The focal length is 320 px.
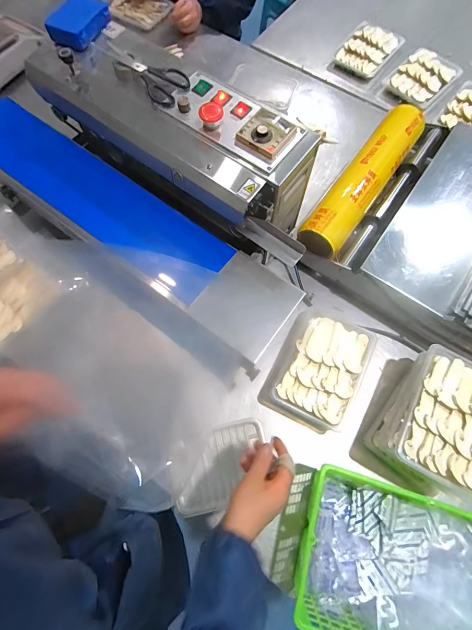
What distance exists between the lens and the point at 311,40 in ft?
4.060

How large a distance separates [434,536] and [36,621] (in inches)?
22.69

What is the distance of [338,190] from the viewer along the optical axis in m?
0.668

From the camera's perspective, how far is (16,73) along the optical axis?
93.3cm

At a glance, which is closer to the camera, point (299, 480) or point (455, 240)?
point (299, 480)

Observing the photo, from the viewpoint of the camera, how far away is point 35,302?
0.672 meters

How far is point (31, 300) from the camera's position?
670 millimetres

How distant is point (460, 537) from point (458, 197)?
654mm

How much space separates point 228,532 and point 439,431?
1.178 feet

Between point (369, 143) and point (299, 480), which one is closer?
point (299, 480)

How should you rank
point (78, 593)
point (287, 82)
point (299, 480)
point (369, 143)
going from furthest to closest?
point (287, 82) > point (369, 143) > point (299, 480) > point (78, 593)

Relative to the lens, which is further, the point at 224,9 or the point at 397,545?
the point at 224,9

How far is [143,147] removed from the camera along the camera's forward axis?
0.526 metres

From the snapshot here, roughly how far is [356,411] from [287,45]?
4.284 feet

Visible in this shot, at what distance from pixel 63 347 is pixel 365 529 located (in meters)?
0.667

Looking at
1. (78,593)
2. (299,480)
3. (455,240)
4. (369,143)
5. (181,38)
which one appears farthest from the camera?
(181,38)

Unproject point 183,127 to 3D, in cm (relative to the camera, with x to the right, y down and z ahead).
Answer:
(-8.7, -31.2, 52.7)

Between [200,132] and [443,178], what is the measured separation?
55.1cm

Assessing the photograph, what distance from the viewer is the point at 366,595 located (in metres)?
0.473

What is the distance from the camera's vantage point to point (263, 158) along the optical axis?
49.9 cm

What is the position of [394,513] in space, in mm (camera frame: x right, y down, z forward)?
(261, 327, 520)

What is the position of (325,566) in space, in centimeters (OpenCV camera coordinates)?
(14.1, 39.9, 50.2)

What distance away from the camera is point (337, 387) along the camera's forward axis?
57.7 cm
